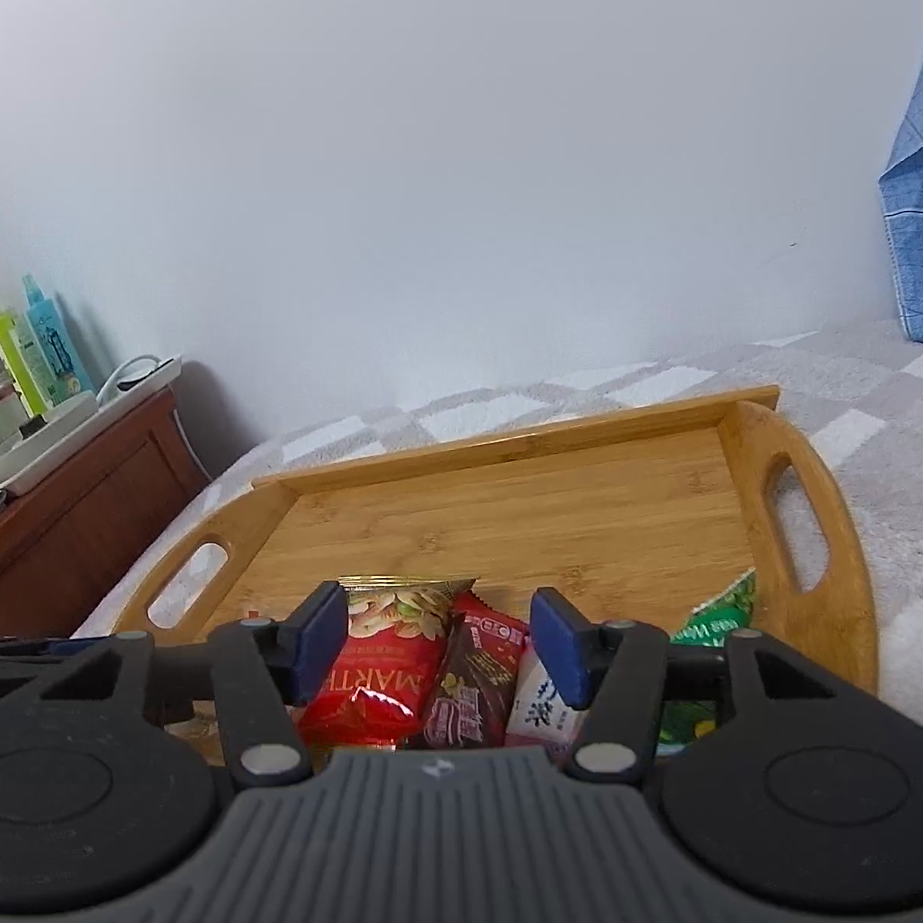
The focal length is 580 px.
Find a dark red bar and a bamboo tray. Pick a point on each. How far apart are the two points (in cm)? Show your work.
Dark red bar: at (474, 677), depth ~ 18.7 cm
Bamboo tray: at (524, 520), depth ~ 30.5 cm
Difference in the image plane ~ 5.3 cm
Depth difference = 30.5 - 18.7 = 11.8 cm
Distance = sqrt(difference in the image plane**2 + depth difference**2) = sqrt(5.3**2 + 11.8**2) = 12.9 cm
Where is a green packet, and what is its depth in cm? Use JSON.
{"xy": [716, 620], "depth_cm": 16.0}
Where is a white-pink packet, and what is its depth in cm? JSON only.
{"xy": [536, 704], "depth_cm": 17.0}
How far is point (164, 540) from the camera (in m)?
0.52
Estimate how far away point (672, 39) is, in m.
0.38
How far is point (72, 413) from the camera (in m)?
0.51
